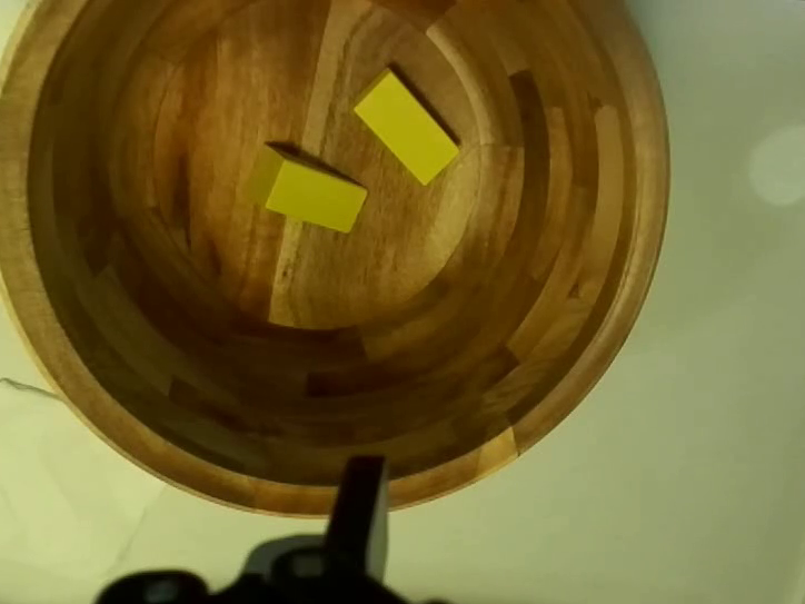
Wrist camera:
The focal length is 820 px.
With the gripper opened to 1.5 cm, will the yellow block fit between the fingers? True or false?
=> false
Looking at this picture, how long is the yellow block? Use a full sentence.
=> The estimated length of the yellow block is 6.4 cm.
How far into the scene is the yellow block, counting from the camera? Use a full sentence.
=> Along the camera's viewing axis, the yellow block is 45.7 cm out.
